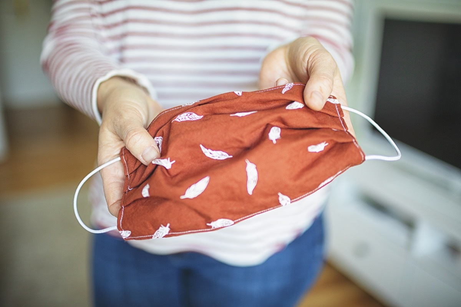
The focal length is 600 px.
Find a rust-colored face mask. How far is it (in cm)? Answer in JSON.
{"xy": [233, 161], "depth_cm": 44.2}
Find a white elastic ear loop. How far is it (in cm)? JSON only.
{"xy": [78, 191], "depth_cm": 47.9}
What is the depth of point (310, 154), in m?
0.44
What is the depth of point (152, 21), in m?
0.57
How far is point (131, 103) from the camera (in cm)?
48.7
